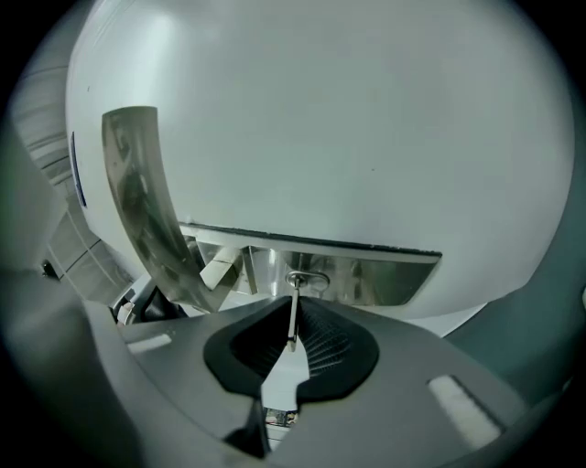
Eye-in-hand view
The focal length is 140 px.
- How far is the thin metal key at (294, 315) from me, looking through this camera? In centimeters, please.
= 9.5
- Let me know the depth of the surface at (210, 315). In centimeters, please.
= 6.3
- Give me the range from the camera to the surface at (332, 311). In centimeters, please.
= 7.8
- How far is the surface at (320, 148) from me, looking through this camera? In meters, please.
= 0.084
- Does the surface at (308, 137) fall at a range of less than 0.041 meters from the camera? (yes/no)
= No
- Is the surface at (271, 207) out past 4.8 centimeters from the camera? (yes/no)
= Yes
